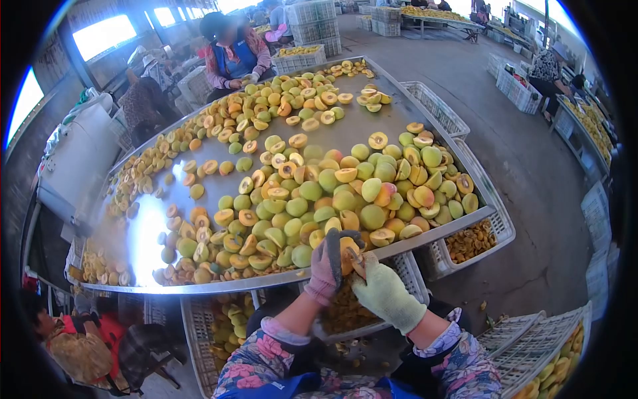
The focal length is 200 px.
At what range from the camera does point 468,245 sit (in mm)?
599

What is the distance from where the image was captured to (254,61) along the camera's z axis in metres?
1.05

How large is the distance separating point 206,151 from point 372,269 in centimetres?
91.4

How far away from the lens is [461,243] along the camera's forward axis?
0.63 meters

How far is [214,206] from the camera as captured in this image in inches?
25.80

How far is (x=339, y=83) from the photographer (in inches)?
34.96

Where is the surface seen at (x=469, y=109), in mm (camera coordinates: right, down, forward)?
(1308, -742, 1220)

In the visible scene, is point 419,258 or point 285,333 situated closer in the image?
point 285,333

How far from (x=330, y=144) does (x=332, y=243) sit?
41.8 cm

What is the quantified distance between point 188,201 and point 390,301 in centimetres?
81.1

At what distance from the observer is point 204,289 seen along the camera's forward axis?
437 millimetres

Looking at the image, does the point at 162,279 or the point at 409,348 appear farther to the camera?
the point at 162,279

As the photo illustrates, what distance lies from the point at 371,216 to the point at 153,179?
3.504 ft

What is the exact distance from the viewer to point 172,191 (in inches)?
30.68

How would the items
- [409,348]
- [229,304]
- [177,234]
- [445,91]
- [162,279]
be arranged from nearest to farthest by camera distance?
[409,348] < [162,279] < [177,234] < [229,304] < [445,91]

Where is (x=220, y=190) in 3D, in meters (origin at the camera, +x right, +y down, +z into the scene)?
(-0.343, -0.027, 0.687)

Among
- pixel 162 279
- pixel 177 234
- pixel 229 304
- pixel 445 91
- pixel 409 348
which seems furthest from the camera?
pixel 445 91

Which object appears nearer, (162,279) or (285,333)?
(285,333)

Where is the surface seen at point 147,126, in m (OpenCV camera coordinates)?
(-1.545, -0.663, 1.321)

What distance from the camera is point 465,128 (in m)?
0.78

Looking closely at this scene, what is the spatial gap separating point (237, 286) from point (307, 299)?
21.2 centimetres

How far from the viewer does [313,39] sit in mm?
1890

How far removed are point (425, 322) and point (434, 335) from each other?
3.7cm
